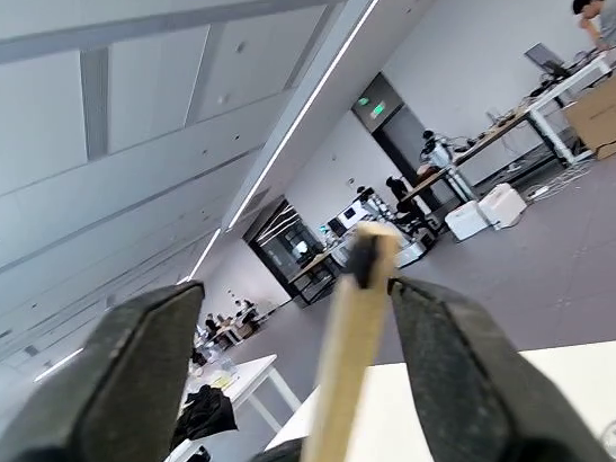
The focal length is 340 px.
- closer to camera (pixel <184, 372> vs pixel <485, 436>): Pixel <485, 436>.
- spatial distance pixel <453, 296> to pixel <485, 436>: 1.1 inches.
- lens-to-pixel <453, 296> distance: 3.0 inches.
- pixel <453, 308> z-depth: 2.8 inches.
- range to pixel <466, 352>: 2.4 inches.
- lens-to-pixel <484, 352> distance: 2.4 inches.
